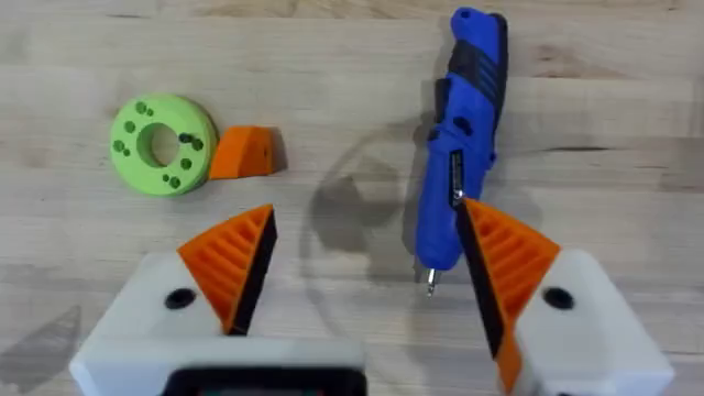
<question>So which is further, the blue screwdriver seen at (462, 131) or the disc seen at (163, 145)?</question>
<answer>the disc</answer>
